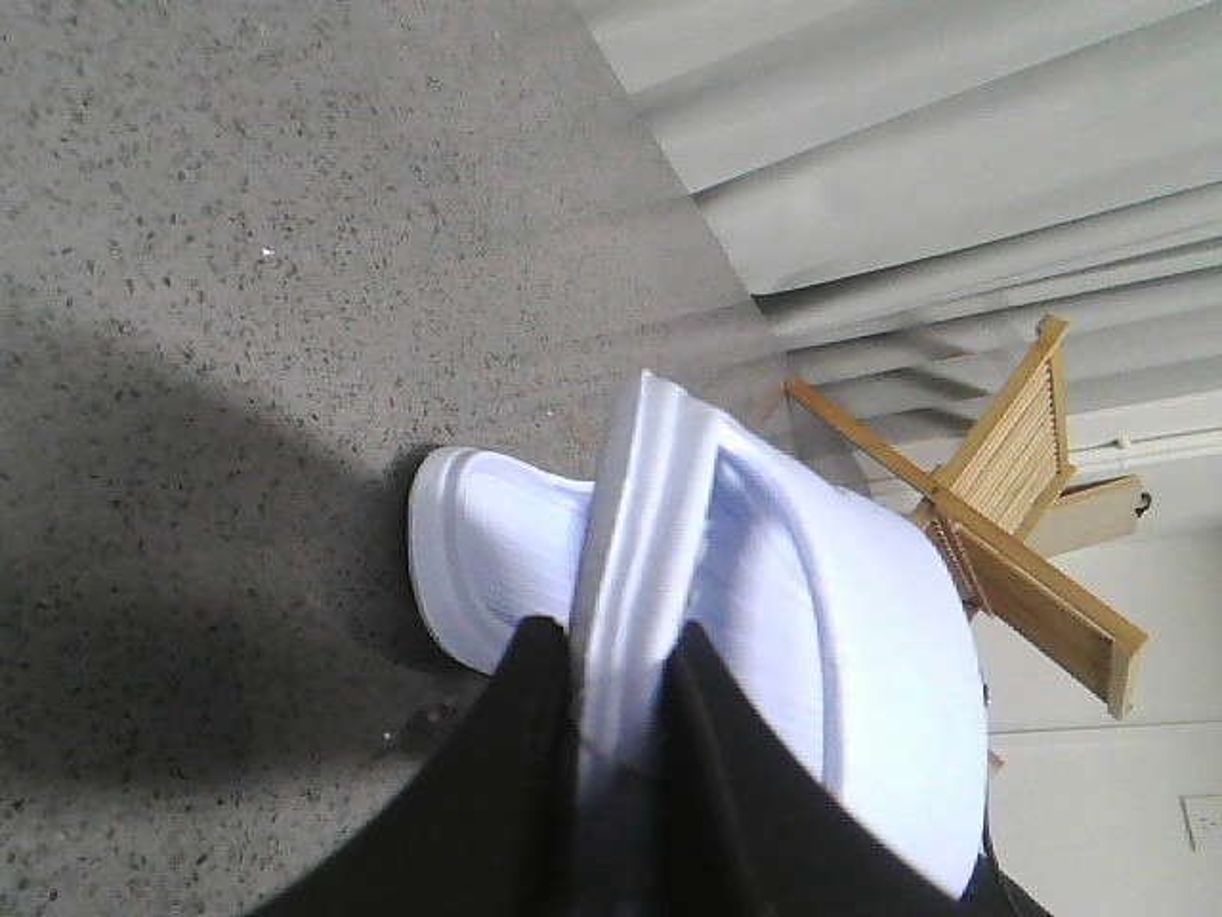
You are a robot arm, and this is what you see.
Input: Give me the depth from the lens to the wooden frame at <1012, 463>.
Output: 1040 millimetres.
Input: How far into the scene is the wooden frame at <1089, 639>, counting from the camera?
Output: 871 millimetres.
